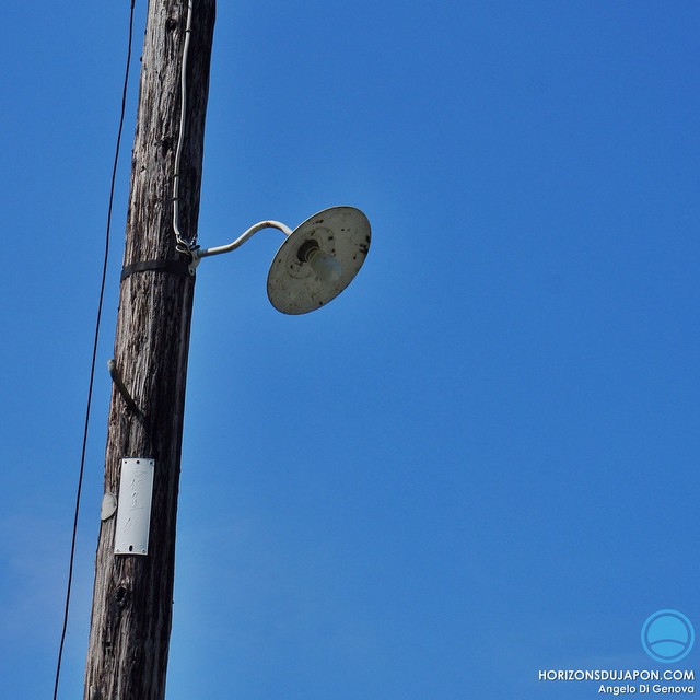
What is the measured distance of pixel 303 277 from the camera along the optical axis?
10.4 metres

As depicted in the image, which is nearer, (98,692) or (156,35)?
(98,692)

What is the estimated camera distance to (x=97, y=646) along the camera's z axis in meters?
9.47

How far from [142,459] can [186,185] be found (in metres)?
1.55

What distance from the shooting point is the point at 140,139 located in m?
11.0

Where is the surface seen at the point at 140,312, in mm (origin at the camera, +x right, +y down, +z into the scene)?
(-975, -176, 10336)

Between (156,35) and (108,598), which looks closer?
(108,598)

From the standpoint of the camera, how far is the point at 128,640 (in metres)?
9.40

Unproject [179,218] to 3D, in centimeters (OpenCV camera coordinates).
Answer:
(-81, -63, 1064)

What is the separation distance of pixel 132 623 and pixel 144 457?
834 mm

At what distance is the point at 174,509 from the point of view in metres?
10.1

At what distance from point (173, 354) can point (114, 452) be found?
57cm

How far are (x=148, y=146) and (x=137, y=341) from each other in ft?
3.78

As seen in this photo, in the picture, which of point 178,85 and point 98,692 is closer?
point 98,692

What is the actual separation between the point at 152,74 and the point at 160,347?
64.6 inches

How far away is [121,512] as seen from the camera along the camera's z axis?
9.79 meters

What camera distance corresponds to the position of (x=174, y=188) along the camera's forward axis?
1065 centimetres

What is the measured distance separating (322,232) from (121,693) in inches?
92.0

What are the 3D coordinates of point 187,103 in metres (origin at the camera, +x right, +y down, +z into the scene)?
(-0.80, -1.22, 10.95)

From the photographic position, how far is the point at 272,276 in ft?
32.8

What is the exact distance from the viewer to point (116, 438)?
10.1 meters
